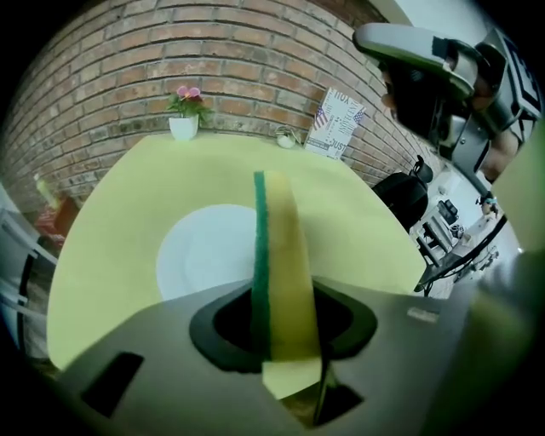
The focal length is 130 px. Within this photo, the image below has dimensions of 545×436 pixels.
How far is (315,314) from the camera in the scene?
0.066m

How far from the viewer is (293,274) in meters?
0.077

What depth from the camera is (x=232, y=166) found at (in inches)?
10.61

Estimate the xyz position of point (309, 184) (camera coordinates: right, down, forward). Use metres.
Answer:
(0.082, -0.079, 0.304)

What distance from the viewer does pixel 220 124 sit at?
36.9 centimetres

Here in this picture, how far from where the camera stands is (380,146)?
61.1 centimetres

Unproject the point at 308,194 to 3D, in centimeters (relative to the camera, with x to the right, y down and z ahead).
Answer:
(7.1, -4.8, 27.3)

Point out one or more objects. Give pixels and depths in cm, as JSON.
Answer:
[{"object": "cloth", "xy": [281, 256], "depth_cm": 8.2}, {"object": "plate", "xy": [199, 251], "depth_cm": 13.1}]

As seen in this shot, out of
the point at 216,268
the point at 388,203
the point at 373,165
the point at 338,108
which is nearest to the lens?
the point at 216,268

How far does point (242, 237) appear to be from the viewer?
0.158 meters

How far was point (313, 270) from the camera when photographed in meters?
0.161

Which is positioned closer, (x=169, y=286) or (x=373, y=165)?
(x=169, y=286)

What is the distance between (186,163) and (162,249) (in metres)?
0.213

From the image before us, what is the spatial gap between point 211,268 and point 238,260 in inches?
1.20

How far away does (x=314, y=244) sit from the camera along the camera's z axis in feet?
0.624

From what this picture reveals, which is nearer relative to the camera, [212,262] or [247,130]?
[212,262]

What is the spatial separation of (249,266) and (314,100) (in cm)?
57.3
